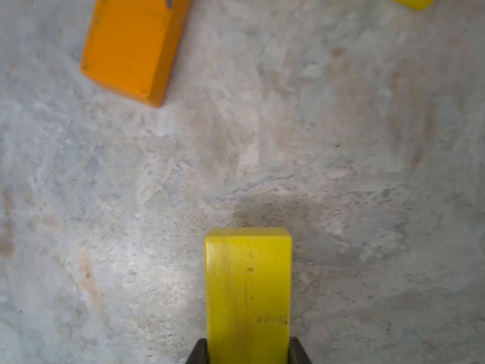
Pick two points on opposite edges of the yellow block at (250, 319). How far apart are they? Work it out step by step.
Real span ≈ 2.8 cm
Edge pixels: (207, 319), (289, 319)
Span in the image = 289 - 207 = 82 px
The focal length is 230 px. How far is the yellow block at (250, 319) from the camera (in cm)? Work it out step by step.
Depth = focal length × real span / span in the image = 230 × 2.8 / 82 = 7.9 cm
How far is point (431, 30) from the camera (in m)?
0.10
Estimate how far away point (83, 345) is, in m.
0.12
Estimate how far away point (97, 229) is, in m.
0.11
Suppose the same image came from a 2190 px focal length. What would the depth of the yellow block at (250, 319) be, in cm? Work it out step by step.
Depth = focal length × real span / span in the image = 2190 × 2.8 / 82 = 74.8 cm
